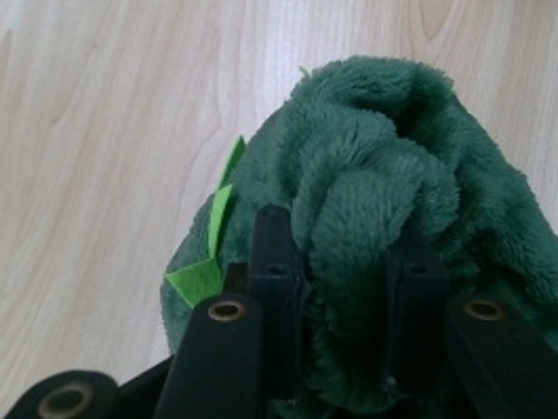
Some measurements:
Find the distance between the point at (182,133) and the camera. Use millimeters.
The depth is 290 millimeters.
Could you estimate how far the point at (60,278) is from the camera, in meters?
Around 0.287 meters.
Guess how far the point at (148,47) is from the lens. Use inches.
Its depth is about 11.7 inches.
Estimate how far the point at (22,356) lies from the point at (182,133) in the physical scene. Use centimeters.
17.2 centimeters or so.
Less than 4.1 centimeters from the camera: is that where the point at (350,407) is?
no
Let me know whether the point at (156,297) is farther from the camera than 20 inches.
no
